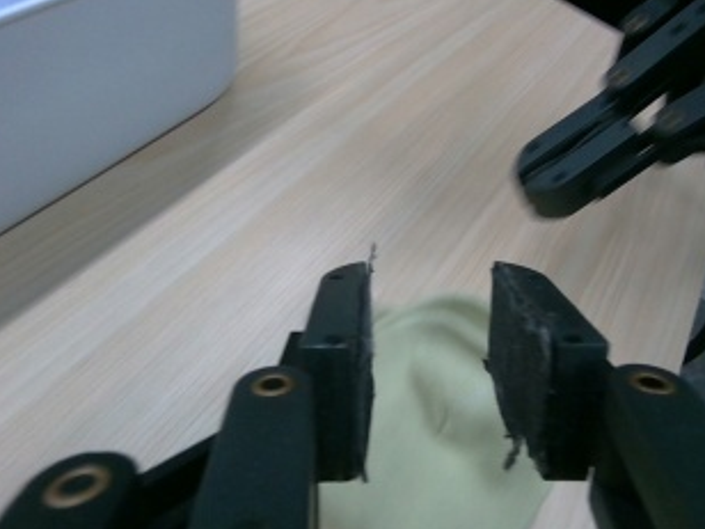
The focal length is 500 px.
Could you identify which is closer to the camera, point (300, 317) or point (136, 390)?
point (136, 390)

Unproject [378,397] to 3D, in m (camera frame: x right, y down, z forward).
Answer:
(0.010, 0.049, 0.183)

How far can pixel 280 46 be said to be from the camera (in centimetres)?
28.6

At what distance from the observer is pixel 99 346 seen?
177 millimetres

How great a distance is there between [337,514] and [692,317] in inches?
7.56

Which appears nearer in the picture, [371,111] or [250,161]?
[250,161]

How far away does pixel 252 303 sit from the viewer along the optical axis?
7.71 inches

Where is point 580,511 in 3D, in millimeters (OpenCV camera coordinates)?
(82, 89, 172)

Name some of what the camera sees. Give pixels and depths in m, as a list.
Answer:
- cloth (433, 395): 0.187 m

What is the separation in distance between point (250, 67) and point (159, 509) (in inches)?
9.83

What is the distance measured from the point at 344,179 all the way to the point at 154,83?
8.8cm

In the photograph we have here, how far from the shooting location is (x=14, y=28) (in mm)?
143

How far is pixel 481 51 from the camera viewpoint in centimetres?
32.3

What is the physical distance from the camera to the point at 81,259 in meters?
0.194

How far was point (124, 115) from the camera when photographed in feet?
0.656

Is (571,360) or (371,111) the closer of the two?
(571,360)

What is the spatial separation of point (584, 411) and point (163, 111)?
20.6 cm

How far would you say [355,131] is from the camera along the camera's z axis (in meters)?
0.260
